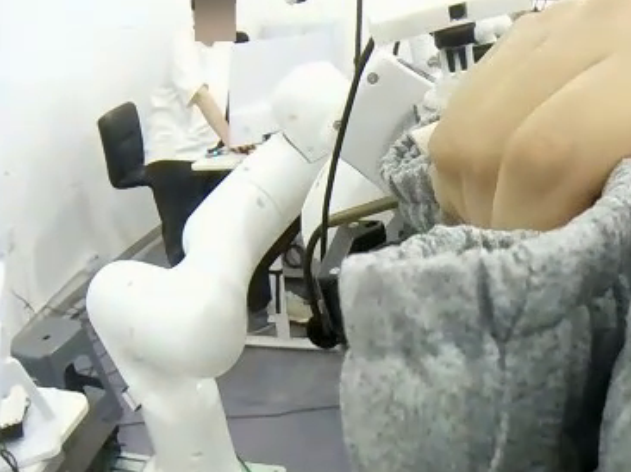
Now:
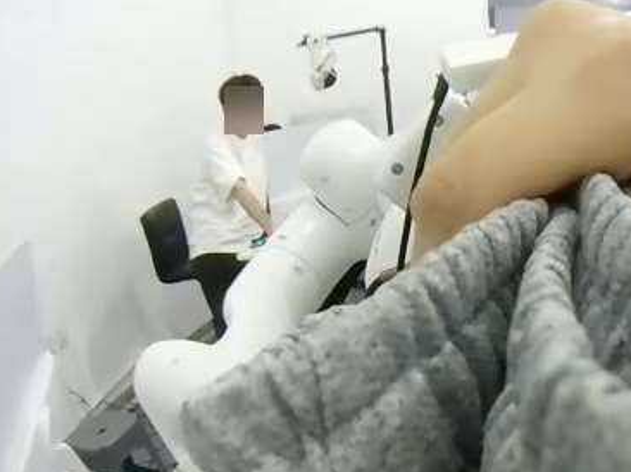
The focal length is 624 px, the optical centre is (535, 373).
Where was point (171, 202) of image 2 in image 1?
[130, 106]
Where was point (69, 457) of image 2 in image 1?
[17, 371]
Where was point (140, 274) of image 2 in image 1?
[93, 178]
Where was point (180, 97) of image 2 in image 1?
[149, 0]
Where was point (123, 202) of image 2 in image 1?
[83, 104]
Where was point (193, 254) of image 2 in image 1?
[148, 160]
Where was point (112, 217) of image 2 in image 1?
[71, 120]
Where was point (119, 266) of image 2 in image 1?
[74, 169]
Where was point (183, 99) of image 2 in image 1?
[153, 2]
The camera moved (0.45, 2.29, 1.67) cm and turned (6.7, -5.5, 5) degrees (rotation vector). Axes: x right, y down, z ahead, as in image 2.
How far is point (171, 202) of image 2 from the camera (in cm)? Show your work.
Match in image 1: (130, 106)
Lens distortion: too large to triangulate
Depth ≈ 250.5 cm
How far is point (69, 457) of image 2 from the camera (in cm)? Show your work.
Match in image 1: (17, 371)
Lens distortion: too large to triangulate
Depth ≈ 81.3 cm
